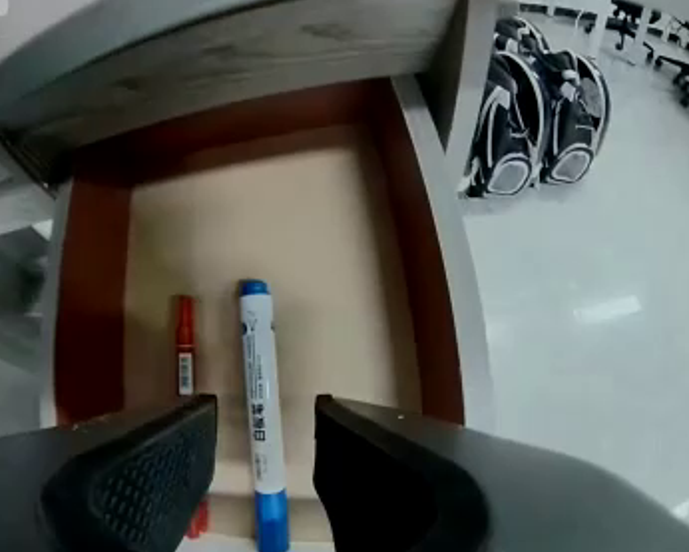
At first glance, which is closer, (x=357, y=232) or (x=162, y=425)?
(x=162, y=425)

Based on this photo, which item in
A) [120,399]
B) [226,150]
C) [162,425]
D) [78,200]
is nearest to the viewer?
[162,425]

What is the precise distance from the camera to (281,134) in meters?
0.18

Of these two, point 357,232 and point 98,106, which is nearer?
point 98,106

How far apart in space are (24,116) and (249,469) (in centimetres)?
21.4

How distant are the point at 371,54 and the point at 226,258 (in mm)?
130

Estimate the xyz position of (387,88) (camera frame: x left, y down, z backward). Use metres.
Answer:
(-0.025, -0.090, -0.134)

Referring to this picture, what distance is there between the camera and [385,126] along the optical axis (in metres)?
0.15

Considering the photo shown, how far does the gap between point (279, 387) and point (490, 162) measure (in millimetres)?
872

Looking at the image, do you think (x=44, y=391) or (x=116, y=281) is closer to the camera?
(x=44, y=391)

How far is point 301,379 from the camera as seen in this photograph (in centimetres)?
15.6

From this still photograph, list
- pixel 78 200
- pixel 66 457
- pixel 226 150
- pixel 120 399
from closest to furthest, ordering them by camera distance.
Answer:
pixel 66 457
pixel 78 200
pixel 120 399
pixel 226 150

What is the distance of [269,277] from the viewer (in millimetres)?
165

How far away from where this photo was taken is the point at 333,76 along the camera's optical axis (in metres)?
0.12

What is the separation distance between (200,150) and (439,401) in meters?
0.20

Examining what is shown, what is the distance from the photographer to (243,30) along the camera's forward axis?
0.08 metres

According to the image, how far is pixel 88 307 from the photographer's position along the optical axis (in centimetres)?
12.5

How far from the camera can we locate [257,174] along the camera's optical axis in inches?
6.94

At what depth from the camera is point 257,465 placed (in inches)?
5.22

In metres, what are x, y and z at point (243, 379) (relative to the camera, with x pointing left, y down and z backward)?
(0.053, 0.058, -0.155)

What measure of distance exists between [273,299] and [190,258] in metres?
0.06

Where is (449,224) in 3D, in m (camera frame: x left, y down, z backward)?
(-0.040, -0.019, -0.115)

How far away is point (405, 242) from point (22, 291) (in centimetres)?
87.1
